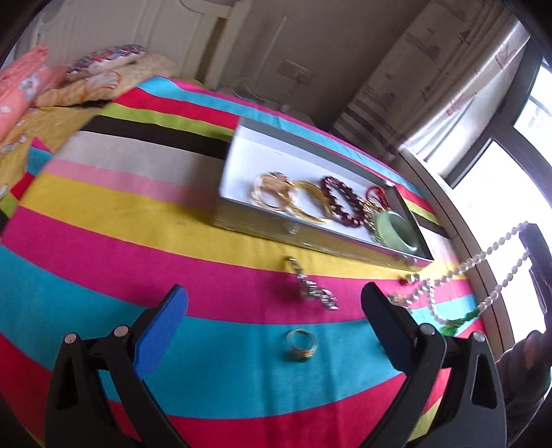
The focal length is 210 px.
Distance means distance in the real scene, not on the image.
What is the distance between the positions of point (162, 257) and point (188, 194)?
0.221 ft

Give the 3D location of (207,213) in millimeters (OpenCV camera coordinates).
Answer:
(-57, -11, 174)

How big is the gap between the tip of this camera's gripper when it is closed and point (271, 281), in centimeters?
3.0

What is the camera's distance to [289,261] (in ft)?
0.585

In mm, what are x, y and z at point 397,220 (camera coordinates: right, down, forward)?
(191, -9, 292)

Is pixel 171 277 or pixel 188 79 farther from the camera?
pixel 188 79

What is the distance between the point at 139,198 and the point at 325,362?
0.646 ft

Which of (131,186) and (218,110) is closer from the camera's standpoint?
(131,186)

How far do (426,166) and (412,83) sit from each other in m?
0.385

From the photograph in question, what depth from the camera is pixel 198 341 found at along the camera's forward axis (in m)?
0.109

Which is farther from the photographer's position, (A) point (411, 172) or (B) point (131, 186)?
(A) point (411, 172)

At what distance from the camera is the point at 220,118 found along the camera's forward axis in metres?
0.299

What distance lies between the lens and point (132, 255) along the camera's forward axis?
12.3cm

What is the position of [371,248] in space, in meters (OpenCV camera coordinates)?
(0.097, 0.022, 0.197)

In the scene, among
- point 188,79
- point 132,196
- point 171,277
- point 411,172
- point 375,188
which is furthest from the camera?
point 188,79

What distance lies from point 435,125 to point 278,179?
2.515 ft

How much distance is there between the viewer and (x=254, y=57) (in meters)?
0.790

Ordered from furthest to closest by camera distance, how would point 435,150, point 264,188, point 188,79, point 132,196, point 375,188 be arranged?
point 188,79
point 435,150
point 375,188
point 264,188
point 132,196

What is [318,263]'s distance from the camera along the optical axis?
0.191 m

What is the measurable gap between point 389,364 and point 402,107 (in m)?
0.948

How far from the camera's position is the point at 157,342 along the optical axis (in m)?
0.070

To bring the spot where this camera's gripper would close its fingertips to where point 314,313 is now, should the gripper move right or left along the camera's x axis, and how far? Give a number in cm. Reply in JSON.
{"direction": "right", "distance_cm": 3.2}

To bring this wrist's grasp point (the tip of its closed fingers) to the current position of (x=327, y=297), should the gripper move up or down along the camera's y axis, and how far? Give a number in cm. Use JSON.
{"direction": "down", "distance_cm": 2.2}

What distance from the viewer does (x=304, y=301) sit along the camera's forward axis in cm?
15.9

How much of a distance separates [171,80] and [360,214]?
429 millimetres

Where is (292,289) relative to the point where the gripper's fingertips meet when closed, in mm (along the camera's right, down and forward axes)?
(14, 15, 31)

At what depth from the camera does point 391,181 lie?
467 millimetres
